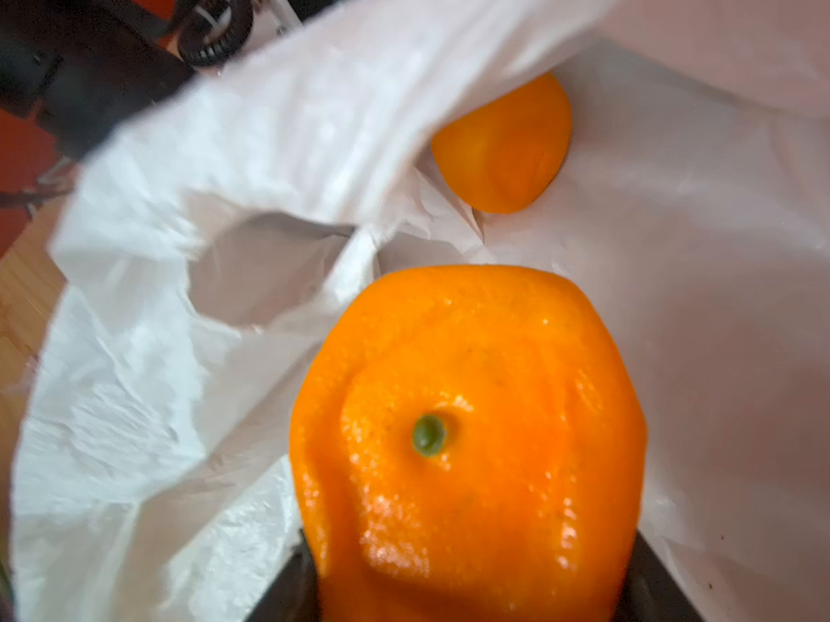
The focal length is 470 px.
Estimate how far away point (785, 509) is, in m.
0.173
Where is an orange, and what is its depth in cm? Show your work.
Pixel: (467, 441)
Edge pixels: (294, 472), (641, 483)
Size in the image = √((641 - 294)² + (483 - 472)²) = 347 px
Actual size ≈ 5.7 cm
Distance = focal length × actual size / size in the image = 470 × 5.7 / 347 = 7.7 cm
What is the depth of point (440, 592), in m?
0.071
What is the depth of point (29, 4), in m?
0.171
